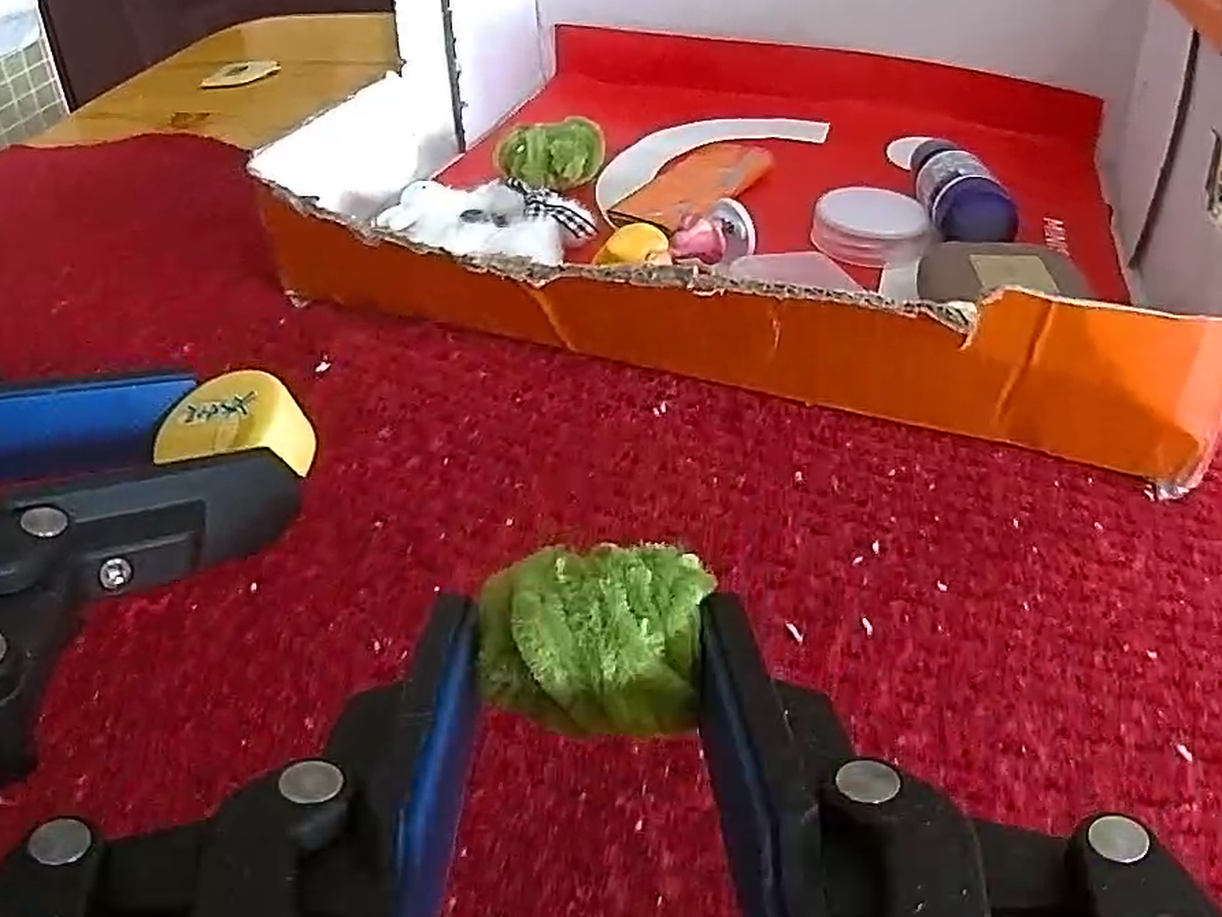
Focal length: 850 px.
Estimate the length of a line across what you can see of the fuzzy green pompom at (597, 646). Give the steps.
Actual size ≈ 2.5 cm
Edges: (597, 544), (597, 736)
Size in the image = 736 - 544 = 192 px
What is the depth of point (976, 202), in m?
0.236
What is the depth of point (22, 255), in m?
0.317
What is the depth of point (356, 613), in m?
0.172
